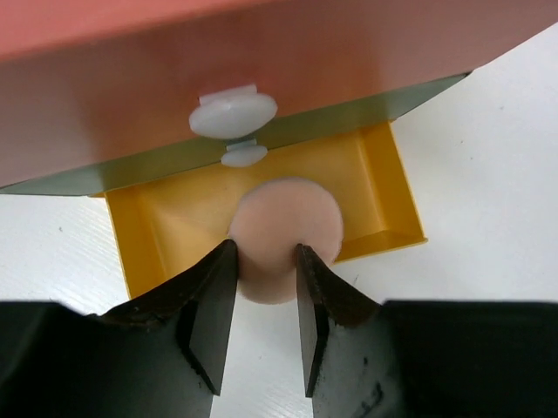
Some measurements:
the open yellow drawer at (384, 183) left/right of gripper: right
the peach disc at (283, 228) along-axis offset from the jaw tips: 0.9 centimeters
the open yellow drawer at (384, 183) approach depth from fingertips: 9.5 centimeters
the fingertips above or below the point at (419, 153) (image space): below
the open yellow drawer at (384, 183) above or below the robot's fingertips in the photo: above
